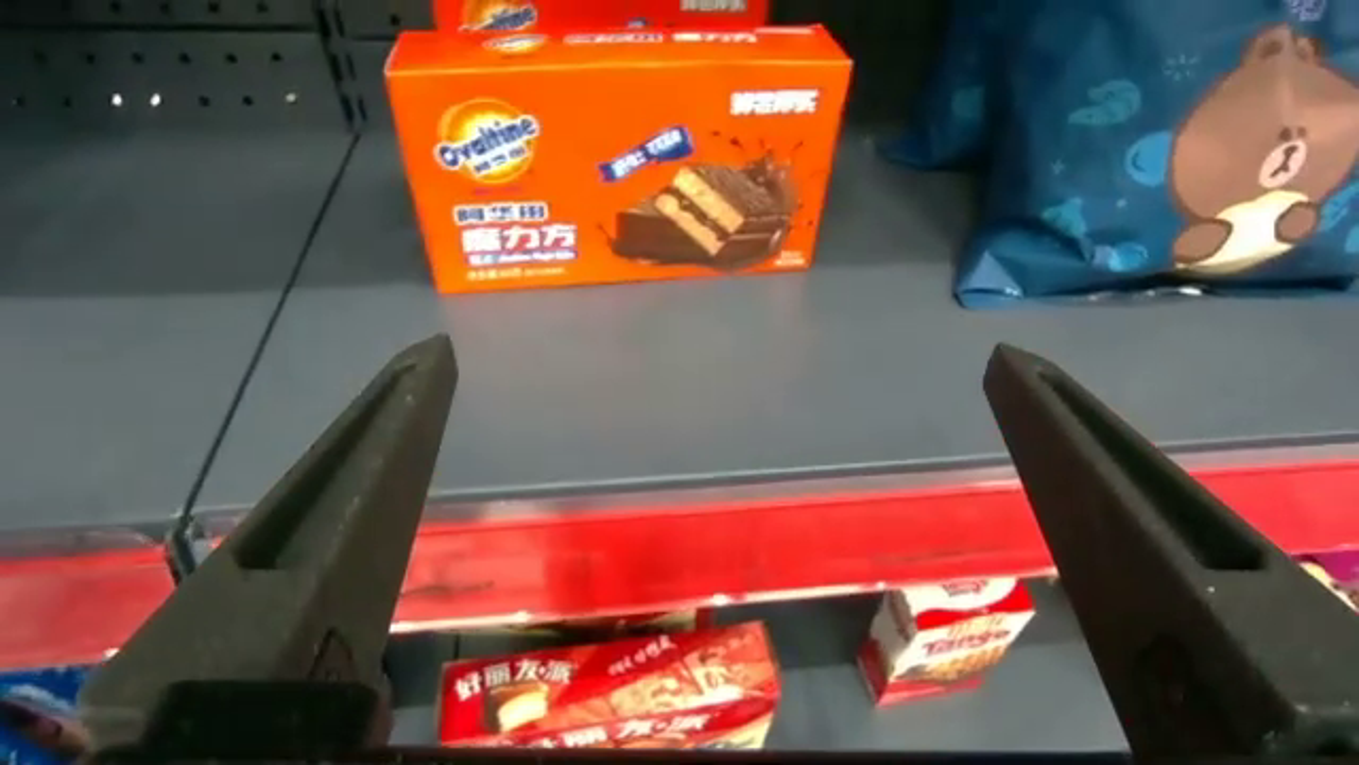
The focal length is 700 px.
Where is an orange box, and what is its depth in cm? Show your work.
Location: (614, 149)
Edges: (400, 146), (835, 146)
Apparent span = 835 - 400 = 435 px
Actual span ≈ 17.8 cm
Depth = focal length * actual span / apparent span = 700 * 17.8 / 435 = 28.6 cm
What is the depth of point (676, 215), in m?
0.311
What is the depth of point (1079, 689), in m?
0.627
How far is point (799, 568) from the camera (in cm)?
25.7
